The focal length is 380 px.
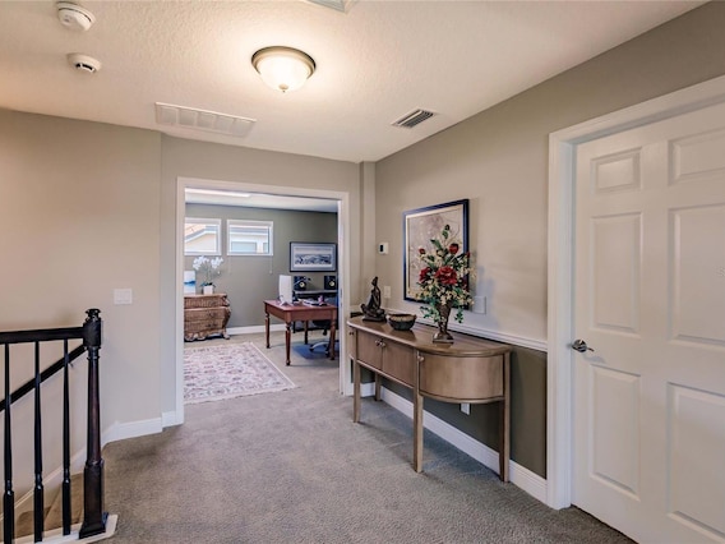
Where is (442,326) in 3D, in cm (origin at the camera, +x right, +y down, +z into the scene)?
(54, 37, 263)

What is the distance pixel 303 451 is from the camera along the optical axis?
2.83 metres

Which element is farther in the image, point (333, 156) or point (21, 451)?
point (333, 156)

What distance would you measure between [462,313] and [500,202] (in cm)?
84

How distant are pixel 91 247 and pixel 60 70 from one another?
1.28 meters

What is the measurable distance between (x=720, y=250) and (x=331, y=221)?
7.22 metres

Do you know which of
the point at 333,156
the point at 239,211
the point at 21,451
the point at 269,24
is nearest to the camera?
the point at 269,24

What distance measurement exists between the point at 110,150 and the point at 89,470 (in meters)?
2.29

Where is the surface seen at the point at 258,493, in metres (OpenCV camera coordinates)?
(-0.63, 1.34, 2.31)

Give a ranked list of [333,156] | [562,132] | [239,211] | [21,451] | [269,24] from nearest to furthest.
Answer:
1. [269,24]
2. [562,132]
3. [21,451]
4. [333,156]
5. [239,211]

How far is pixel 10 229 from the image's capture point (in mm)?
2667

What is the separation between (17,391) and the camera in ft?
7.51

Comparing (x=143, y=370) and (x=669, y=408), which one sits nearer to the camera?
(x=669, y=408)

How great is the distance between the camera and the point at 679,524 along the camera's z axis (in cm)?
177

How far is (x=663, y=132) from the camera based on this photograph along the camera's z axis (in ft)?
5.88

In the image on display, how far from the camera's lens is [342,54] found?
1.97m

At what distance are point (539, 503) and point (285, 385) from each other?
2.85 metres

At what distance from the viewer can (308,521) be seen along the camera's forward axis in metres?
2.06

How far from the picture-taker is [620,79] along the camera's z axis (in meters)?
1.91

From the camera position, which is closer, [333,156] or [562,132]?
[562,132]

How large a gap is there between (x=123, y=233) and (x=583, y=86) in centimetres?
330

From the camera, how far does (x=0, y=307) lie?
2.64m

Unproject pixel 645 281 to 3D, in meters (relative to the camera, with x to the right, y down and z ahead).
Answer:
(1.37, 0.05, 1.88)
